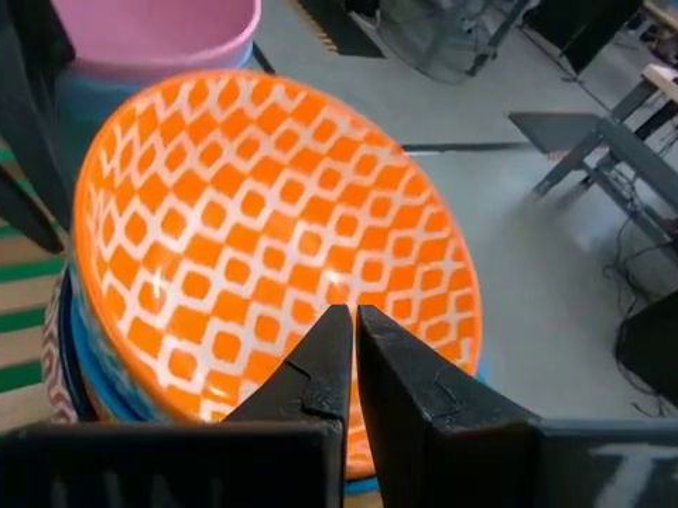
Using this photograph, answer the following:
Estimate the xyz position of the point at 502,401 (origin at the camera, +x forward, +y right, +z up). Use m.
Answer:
(0.066, 0.023, -0.021)

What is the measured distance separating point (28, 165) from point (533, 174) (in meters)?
2.984

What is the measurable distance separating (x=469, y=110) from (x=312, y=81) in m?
1.125

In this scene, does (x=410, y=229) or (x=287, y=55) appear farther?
(x=287, y=55)

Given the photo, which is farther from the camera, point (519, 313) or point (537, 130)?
point (537, 130)

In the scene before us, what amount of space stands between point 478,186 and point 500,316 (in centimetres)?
82.8

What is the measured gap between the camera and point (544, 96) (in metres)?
3.743

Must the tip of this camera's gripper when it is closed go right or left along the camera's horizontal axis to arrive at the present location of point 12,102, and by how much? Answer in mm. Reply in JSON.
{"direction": "left", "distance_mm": 98}

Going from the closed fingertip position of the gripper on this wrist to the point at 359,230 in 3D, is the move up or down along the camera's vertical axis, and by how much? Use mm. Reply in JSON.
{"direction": "up", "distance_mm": 28}

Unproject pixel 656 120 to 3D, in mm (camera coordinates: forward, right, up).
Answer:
(2575, 1720, 725)

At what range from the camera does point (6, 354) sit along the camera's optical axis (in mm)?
190

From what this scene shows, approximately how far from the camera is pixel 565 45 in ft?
14.165

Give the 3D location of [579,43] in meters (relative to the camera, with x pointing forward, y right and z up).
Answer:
(4.248, 2.167, 1.904)

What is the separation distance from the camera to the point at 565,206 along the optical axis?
272.8 cm

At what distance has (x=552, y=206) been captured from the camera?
2666mm

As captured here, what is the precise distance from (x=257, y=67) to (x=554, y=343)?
1876mm

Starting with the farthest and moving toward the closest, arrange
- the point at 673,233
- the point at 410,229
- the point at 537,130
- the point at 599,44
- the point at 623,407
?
1. the point at 599,44
2. the point at 537,130
3. the point at 673,233
4. the point at 623,407
5. the point at 410,229

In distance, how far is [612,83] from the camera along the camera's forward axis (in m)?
4.482

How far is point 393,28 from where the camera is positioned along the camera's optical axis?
3.224m

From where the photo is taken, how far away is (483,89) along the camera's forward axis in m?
3.309

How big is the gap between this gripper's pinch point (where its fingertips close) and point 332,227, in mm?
73

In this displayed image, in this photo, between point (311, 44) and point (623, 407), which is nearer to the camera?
point (623, 407)

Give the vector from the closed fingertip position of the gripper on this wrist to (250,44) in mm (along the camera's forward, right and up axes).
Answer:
(124, -51, 125)

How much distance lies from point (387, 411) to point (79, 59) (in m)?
0.171

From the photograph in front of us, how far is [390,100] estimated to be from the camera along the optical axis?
2.639 meters

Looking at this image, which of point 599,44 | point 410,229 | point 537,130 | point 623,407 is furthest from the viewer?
point 599,44

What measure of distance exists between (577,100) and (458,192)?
2.414 metres
